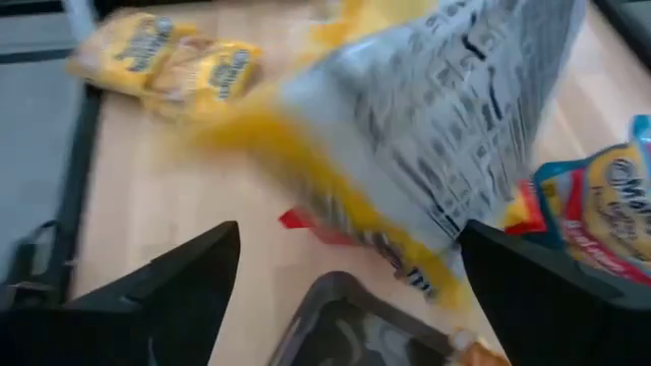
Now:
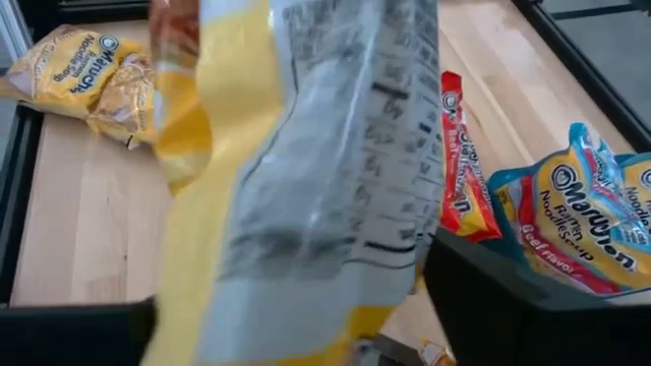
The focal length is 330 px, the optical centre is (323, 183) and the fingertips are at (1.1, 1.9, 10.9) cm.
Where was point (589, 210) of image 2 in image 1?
[647, 209]
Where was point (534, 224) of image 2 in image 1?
[582, 220]
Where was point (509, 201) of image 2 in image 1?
[556, 195]
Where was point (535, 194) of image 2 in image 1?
[586, 189]
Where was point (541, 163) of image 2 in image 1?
[595, 156]
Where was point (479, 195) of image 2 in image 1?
[524, 187]
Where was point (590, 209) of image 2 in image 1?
[648, 208]
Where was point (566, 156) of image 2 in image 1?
[624, 149]
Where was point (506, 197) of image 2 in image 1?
[553, 191]
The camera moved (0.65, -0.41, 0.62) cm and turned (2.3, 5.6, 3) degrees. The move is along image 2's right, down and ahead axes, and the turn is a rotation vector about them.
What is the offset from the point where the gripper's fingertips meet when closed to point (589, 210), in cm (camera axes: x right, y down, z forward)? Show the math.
Same point in image 1: (647, 209)
Lens distortion: small
With the camera's turn undone = (647, 209) rotated by (-2.3, -5.6, -3) degrees = (591, 205)
Shift in y = 205 - 210 = -5 px, too small to triangulate
Estimated depth ≈ 24.2 cm
Right of the camera ≈ 19.8 cm
Down from the camera ≈ 2.1 cm
From the fingertips = (right, down, depth) - fingertips = (19.8, 2.1, 24.2) - (1.1, 1.9, 10.9) = (18.7, 0.2, 13.3) cm
If I closed now, would that point be between the fingertips? no
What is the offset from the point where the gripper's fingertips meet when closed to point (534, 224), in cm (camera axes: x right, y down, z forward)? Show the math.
Same point in image 1: (582, 220)
Lens distortion: small
With the camera's turn undone = (582, 220) rotated by (-2.3, -5.6, -3) degrees = (536, 219)
Shift in y = 219 - 224 = -5 px, too small to triangulate
Estimated depth ≈ 27.7 cm
Right of the camera ≈ 17.9 cm
Down from the camera ≈ 3.5 cm
From the fingertips = (right, down, depth) - fingertips = (17.9, 3.5, 27.7) - (1.1, 1.9, 10.9) = (16.8, 1.6, 16.8) cm
If I closed now, would that point be between the fingertips? no
